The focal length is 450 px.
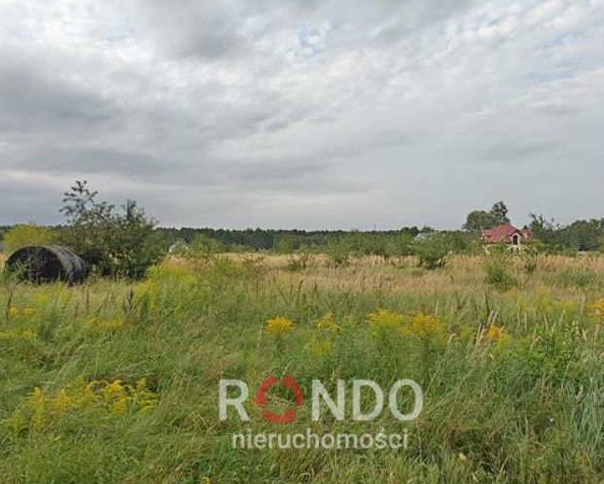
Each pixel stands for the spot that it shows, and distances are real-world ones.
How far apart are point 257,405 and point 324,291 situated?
5178 mm

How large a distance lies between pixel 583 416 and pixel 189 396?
278cm

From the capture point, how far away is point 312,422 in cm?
296

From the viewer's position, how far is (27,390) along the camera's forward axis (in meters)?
3.45

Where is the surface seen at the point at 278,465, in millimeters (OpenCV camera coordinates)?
(-131, 1260, 2529)

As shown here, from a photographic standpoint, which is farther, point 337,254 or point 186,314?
point 337,254

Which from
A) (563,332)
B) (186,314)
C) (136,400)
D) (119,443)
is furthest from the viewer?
(186,314)

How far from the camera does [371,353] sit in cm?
402

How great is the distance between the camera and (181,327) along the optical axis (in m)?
5.20

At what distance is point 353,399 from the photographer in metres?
3.30

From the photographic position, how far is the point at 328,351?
13.2 ft

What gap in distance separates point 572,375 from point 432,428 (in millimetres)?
1401

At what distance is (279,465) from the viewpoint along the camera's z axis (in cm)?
252

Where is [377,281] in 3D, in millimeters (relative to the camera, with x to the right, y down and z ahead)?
(1796, 949, 10564)

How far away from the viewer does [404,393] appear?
3461 mm

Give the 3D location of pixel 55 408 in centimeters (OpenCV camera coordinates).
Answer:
(-143, 97, 267)

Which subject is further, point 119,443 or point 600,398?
point 600,398

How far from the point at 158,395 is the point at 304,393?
3.72ft

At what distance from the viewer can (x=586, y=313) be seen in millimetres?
6074

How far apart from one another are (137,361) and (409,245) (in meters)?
19.9

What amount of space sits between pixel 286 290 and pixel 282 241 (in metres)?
20.2

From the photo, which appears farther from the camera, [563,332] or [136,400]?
[563,332]

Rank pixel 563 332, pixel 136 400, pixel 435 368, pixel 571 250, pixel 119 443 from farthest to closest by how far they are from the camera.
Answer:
pixel 571 250 > pixel 563 332 > pixel 435 368 > pixel 136 400 > pixel 119 443
